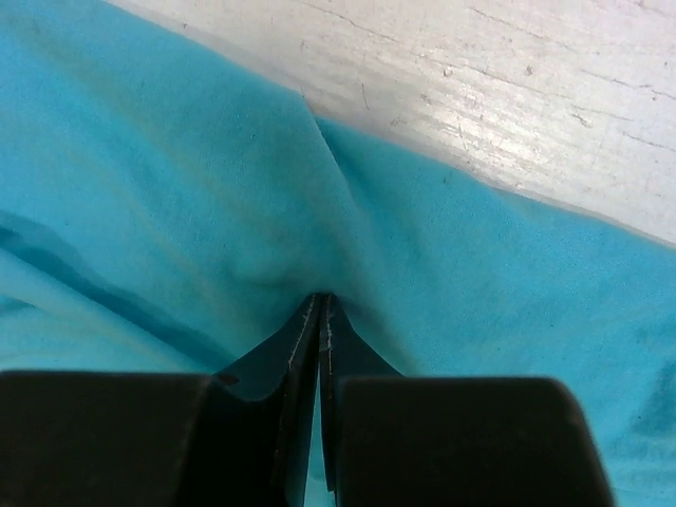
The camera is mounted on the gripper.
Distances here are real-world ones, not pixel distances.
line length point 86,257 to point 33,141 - 42 mm
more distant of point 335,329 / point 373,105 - Point 373,105
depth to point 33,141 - 139 mm
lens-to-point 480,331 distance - 142 mm
